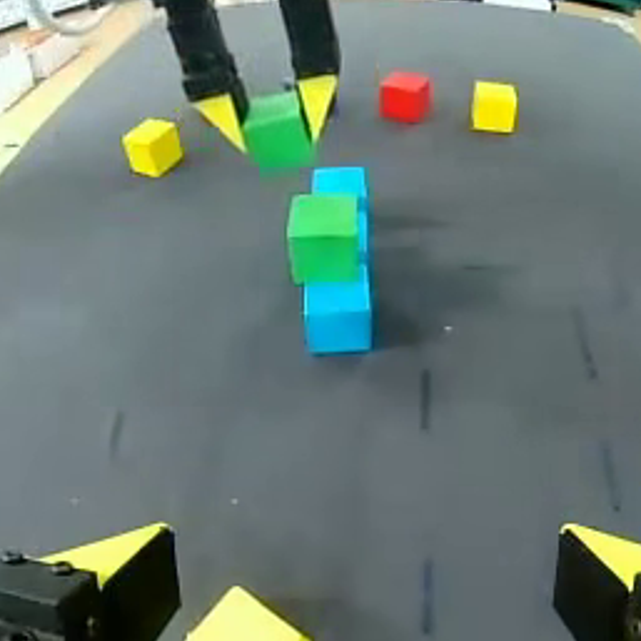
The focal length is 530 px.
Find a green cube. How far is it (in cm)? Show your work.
Pixel: (322, 228)
Endpoints: (322, 195), (322, 283)
Span in the image = 283 − 195 = 88 px
True span ≈ 3.9 cm
Depth = focal length × true span ÷ span in the image = 530 × 3.9 ÷ 88 = 23.5 cm
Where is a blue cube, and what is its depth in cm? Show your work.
Pixel: (337, 310)
Endpoints: (336, 284), (340, 351)
Span in the image = √((340 − 336)² + (351 − 284)²) = 67 px
True span ≈ 3.2 cm
Depth = focal length × true span ÷ span in the image = 530 × 3.2 ÷ 67 = 25.3 cm
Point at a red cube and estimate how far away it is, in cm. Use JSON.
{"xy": [405, 91], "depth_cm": 36.6}
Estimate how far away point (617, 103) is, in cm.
42.9
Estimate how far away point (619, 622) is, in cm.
7.5
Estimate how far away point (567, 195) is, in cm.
33.3
